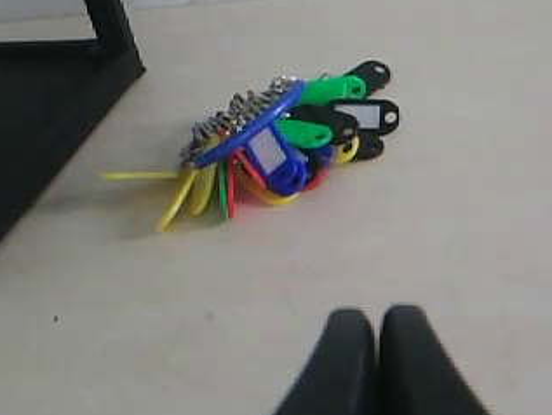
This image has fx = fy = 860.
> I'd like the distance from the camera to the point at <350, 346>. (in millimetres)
approx. 103mm
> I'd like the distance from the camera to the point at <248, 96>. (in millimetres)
approx. 526mm
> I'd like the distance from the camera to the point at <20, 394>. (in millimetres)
approx. 399mm
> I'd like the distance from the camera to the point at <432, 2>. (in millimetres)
approx. 633mm
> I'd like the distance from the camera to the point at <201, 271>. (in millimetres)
approx. 440mm
